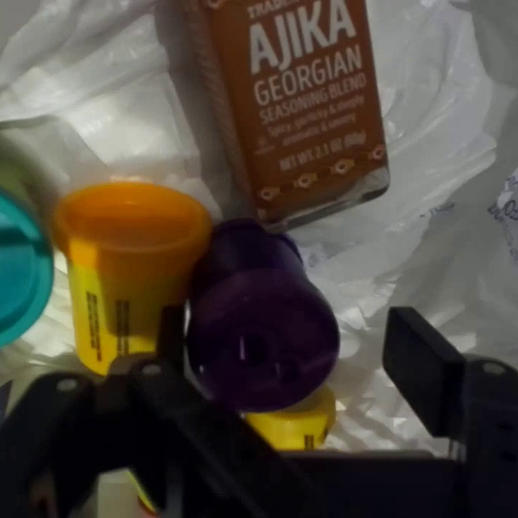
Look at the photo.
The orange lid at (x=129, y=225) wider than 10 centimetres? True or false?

False.

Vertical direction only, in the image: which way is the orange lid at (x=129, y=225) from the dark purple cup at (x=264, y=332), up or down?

Up.

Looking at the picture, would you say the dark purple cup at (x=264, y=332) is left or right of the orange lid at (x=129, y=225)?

Right.

